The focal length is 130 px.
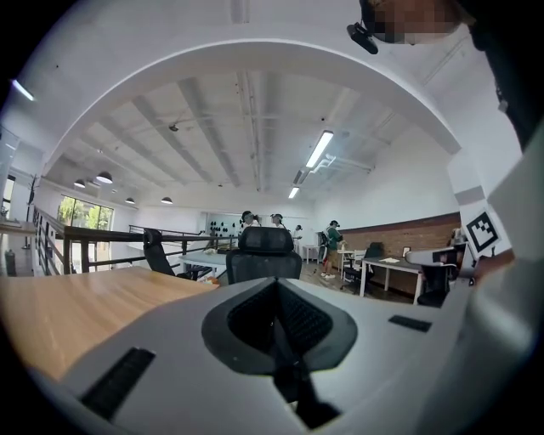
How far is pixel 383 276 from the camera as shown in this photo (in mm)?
2216

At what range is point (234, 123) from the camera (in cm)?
262.1

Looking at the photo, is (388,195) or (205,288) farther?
(388,195)

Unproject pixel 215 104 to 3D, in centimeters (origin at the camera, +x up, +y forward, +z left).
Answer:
(234.6, 205.1, 121.3)

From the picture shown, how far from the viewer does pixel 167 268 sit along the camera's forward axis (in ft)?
3.600

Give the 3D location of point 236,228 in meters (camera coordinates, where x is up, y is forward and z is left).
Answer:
(-0.616, 6.372, 1.869)

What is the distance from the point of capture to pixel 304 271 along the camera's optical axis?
3956 mm

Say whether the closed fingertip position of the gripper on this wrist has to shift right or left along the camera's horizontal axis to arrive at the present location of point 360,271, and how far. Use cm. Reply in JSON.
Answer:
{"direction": "right", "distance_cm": 179.7}

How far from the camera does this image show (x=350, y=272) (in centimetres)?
233.9

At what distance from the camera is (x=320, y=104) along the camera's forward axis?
1.852 m

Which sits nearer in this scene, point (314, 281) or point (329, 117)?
point (329, 117)

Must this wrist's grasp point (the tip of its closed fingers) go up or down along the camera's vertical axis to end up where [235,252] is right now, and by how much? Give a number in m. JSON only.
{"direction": "down", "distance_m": 0.197}

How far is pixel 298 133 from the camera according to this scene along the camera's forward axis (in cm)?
270.7

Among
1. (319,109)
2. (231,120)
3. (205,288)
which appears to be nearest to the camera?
(205,288)

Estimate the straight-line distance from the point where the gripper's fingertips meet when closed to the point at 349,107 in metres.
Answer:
2.725

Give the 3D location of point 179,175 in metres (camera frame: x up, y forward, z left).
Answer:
(2.040, 5.353, 4.602)

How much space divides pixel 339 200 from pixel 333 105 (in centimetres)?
302.8

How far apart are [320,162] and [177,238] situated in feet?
10.155

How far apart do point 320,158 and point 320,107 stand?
3.541 feet

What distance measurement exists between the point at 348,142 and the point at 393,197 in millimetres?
1566

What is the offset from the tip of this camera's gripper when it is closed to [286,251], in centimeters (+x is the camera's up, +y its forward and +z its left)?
(-17.6, 73.3, -7.5)

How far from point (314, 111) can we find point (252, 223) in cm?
246.0

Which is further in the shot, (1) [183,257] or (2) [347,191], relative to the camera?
(2) [347,191]

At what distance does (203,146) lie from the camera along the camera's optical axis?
3.570m

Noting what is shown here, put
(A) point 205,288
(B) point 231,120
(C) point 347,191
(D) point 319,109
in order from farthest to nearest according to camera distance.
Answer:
1. (C) point 347,191
2. (B) point 231,120
3. (D) point 319,109
4. (A) point 205,288

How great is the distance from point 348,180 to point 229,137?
3.733m

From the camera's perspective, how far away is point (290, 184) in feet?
17.468
